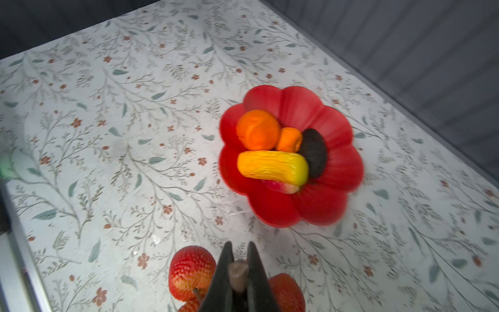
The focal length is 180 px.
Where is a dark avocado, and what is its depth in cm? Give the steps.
Location: (312, 151)
Opposite edges: (303, 131), (323, 171)
Size in pixels = sqrt((323 - 303)^2 + (171 - 131)^2) = 45 px
Actual size ≈ 7.8 cm
Depth = focal length * actual size / size in pixels = 180 * 7.8 / 45 = 31.2 cm
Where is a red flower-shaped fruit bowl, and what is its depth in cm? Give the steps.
Location: (317, 205)
Opposite edges: (219, 156), (360, 156)
Size in pixels = 360 - 219 = 141 px
Actual size ≈ 24.2 cm
Depth = focal length * actual size / size in pixels = 180 * 24.2 / 141 = 30.9 cm
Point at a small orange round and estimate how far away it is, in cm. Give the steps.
Location: (258, 128)
Opposite edges: (236, 130), (280, 130)
Size in pixels = 280 - 236 = 44 px
Actual size ≈ 7.6 cm
Depth = focal length * actual size / size in pixels = 180 * 7.6 / 44 = 31.1 cm
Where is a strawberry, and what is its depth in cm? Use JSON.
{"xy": [284, 300], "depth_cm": 11.0}
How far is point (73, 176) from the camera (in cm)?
30.2
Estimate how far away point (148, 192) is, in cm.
30.2
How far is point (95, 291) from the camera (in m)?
0.245
